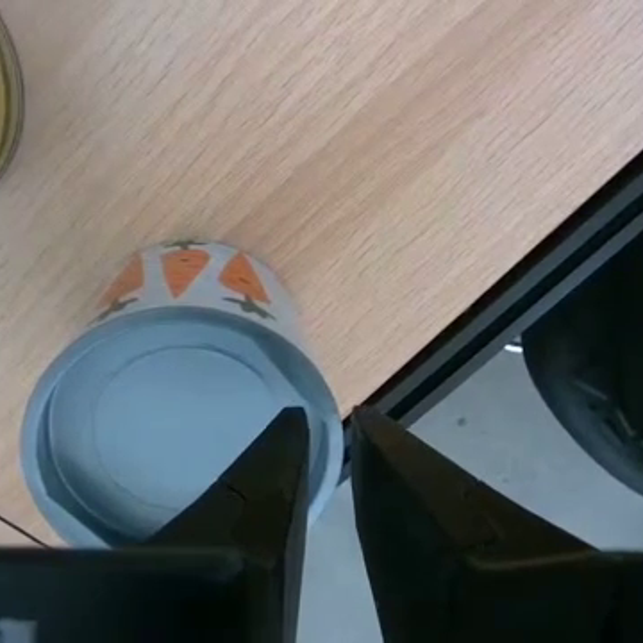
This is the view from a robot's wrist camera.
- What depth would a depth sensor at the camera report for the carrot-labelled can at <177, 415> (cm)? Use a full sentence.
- From the viewpoint of this photo, the carrot-labelled can at <177, 415> is 12.4 centimetres away.
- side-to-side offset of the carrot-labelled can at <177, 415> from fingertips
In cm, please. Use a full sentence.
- Laterally, the carrot-labelled can at <177, 415> lies away from the gripper tips by 3.0 centimetres to the left.
